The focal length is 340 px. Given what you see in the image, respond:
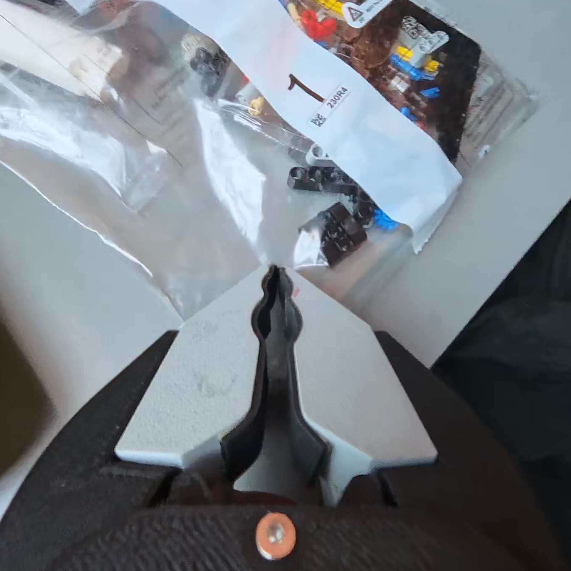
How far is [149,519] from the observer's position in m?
0.050

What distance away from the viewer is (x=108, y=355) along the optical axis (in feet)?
0.440

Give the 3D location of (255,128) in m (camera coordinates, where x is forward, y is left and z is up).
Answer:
(0.174, 0.015, 0.078)

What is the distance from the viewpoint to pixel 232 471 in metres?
0.072

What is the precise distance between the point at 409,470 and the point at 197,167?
150 millimetres

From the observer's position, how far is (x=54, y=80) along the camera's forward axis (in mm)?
159

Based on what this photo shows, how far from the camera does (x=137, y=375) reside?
0.080 m

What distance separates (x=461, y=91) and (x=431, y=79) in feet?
0.055

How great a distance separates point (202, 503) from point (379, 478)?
0.104 feet

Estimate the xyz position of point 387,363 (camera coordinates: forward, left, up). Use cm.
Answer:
(8.5, -2.6, -2.0)

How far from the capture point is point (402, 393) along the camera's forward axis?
0.077 m

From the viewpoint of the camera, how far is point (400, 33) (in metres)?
0.180

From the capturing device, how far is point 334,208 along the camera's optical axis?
16.6cm

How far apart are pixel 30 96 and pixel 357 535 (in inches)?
8.29

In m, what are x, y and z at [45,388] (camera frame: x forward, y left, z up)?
(0.127, 0.093, -0.040)

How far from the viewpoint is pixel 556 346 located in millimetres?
152
